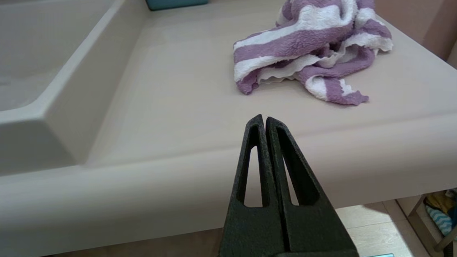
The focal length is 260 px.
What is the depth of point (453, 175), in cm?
24.7
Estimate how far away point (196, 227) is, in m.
0.237
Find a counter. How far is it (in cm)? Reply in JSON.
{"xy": [180, 88], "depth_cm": 28.9}
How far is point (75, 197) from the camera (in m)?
0.207
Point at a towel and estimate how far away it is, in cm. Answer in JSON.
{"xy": [312, 43], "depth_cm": 26.0}
